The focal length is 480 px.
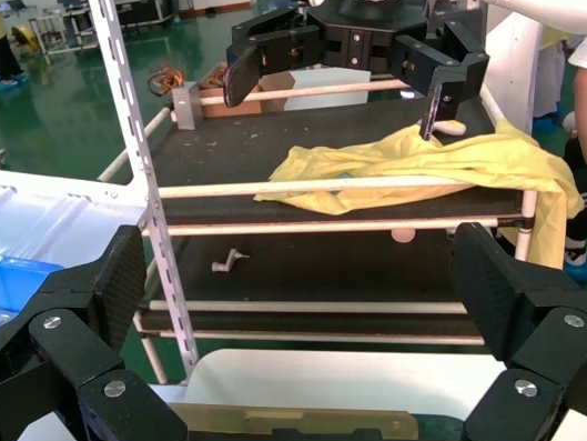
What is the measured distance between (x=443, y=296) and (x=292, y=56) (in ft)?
3.891

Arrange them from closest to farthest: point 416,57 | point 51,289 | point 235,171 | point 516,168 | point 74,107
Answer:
point 51,289
point 416,57
point 516,168
point 235,171
point 74,107

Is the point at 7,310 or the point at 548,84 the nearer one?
the point at 7,310

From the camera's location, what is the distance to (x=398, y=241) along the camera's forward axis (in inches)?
63.55

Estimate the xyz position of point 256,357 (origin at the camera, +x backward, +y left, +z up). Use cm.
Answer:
(-80.2, 6.2, -22.6)

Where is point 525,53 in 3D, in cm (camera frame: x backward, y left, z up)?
(-239.1, -112.6, 81.3)

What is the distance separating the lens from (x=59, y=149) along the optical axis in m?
3.727

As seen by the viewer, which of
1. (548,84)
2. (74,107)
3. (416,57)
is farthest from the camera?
(74,107)

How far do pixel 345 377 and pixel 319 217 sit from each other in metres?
0.454

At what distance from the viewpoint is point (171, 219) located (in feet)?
3.925

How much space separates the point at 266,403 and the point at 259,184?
21.74 inches

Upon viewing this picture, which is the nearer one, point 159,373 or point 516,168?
point 516,168

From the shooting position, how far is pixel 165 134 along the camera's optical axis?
166.0cm

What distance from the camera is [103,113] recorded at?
4335mm

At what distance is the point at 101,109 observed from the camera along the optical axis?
14.514 ft

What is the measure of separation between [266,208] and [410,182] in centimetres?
34.2

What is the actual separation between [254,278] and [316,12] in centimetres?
125.5

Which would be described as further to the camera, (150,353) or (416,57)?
(150,353)

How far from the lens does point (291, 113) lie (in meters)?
1.698

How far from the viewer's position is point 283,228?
1.177 meters

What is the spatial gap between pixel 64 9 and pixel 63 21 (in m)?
0.149

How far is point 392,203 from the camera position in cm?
112.9

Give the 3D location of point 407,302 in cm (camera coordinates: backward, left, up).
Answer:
(-137.0, -31.7, -22.9)
